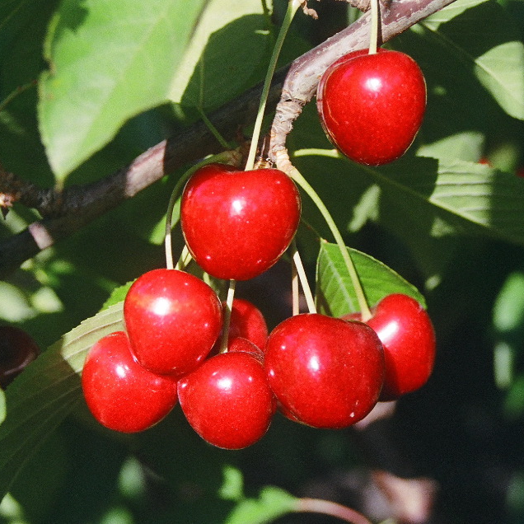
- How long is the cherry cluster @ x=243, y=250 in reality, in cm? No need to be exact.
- 9 cm
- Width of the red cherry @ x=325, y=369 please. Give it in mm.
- 24 mm
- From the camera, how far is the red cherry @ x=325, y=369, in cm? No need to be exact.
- 19 cm
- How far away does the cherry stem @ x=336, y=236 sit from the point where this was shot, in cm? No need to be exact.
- 22 cm
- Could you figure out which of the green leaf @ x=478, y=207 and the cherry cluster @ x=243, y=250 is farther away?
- the green leaf
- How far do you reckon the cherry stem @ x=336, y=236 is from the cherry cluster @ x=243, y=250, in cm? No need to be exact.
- 3 cm
